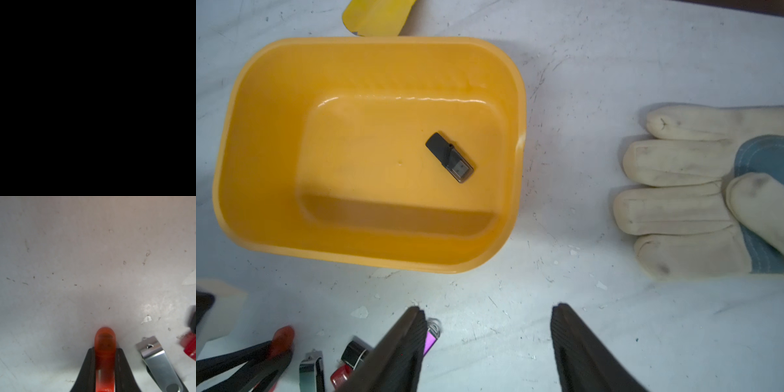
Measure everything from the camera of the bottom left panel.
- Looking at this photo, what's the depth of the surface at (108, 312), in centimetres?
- 8.8 centimetres or so.
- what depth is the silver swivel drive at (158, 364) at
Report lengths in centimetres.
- I'd estimate 8.5 centimetres.
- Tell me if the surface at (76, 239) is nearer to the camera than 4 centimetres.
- No
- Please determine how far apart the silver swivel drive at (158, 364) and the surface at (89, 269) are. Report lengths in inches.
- About 3.5 inches, straight-line.
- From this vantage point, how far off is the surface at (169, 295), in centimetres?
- Around 7.8 centimetres.
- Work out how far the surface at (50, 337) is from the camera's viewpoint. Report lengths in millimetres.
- It's about 100 millimetres away.
